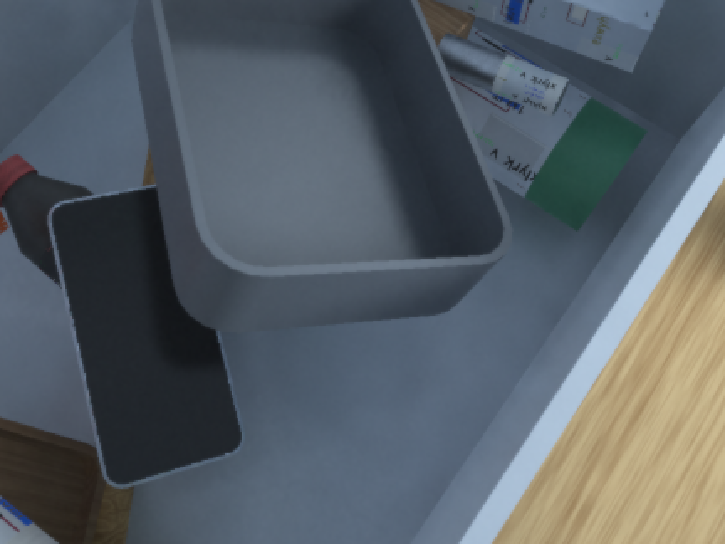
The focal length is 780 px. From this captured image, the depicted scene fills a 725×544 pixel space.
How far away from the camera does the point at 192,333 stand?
43.4 cm

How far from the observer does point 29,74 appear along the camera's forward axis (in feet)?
1.72

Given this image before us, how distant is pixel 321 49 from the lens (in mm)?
419

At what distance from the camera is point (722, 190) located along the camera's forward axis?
54.1cm

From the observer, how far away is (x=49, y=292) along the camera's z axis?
51.6 cm

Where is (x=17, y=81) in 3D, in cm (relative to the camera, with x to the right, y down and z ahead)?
(-23.3, -12.9, 51.8)

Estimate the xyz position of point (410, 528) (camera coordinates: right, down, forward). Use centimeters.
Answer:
(2.8, 15.3, 47.2)

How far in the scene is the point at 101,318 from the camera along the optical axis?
1.384 feet

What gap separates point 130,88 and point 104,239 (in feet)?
0.59

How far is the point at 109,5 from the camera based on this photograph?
551 millimetres

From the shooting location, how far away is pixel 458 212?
370 millimetres
